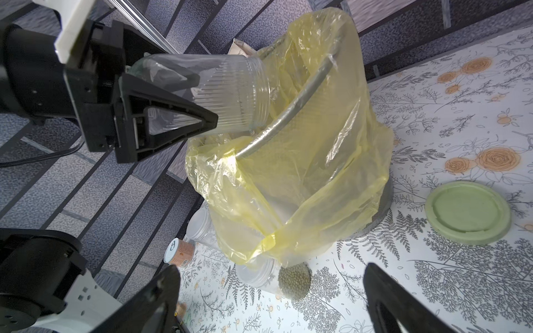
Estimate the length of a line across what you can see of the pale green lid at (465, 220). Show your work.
Physical size ≈ 8.2 cm
Edges: (460, 243), (476, 182)
Size in the image = sqrt((476 - 460)^2 + (243 - 182)^2) = 63 px
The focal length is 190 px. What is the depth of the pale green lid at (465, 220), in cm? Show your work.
Distance = focal length * physical size / size in the image = 190 * 8.2 / 63 = 24.7 cm
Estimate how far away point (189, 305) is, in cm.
50.7
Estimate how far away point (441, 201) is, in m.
0.27
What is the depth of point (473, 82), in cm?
34.0
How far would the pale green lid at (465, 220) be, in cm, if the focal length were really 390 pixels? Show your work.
Distance = focal length * physical size / size in the image = 390 * 8.2 / 63 = 50.8 cm
